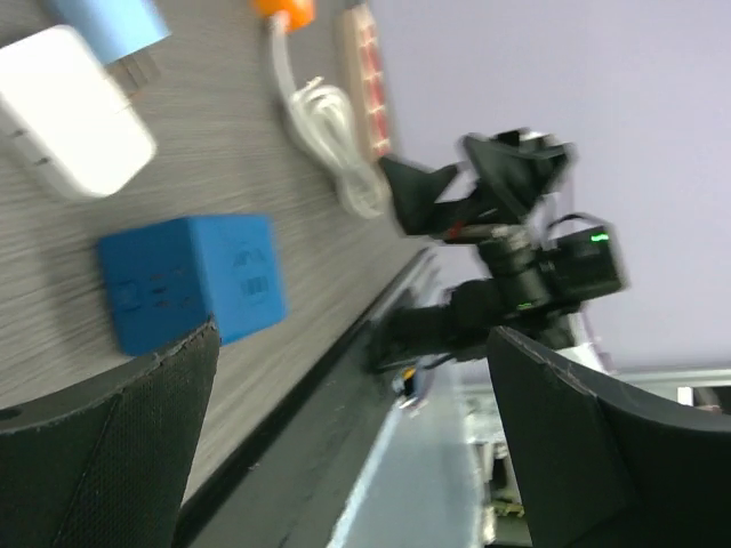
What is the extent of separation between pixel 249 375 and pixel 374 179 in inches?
11.40

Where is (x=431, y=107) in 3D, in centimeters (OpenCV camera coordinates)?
(11.0, -28.9, 76.6)

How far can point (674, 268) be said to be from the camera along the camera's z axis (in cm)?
71.8

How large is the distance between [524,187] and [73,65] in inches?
11.67

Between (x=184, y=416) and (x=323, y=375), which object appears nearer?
(x=184, y=416)

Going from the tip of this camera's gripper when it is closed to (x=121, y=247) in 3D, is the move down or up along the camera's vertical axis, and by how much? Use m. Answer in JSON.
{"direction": "up", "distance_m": 0.032}

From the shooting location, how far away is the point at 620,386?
0.303 feet

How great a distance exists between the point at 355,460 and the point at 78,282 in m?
0.306

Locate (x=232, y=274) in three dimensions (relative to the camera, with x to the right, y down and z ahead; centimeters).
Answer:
(-6.1, -0.1, 20.5)

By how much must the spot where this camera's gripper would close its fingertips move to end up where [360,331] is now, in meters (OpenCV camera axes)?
(-0.003, 0.041, 0.333)

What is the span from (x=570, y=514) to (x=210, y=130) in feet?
0.964

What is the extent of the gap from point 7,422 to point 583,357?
52.6 centimetres

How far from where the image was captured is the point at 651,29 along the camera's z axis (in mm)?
640

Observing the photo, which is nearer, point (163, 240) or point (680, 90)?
point (163, 240)

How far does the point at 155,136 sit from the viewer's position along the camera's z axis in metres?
0.253

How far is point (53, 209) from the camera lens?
0.191 meters

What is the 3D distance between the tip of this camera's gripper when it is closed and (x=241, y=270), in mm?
86

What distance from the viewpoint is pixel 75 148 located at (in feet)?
0.613

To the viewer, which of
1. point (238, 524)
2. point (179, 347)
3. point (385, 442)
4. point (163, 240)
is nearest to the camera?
point (179, 347)

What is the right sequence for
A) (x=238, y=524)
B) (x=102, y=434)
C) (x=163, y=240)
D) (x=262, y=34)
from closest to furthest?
(x=102, y=434) < (x=163, y=240) < (x=238, y=524) < (x=262, y=34)

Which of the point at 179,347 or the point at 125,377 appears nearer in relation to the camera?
the point at 125,377

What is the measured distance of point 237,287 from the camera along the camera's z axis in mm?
206

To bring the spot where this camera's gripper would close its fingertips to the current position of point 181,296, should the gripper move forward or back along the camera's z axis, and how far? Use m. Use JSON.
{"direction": "forward", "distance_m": 0.045}

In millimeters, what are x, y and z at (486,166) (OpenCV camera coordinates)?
(88, -81, 329)

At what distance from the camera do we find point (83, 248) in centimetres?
20.2

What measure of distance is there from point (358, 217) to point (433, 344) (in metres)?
0.174

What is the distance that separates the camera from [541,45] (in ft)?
2.264
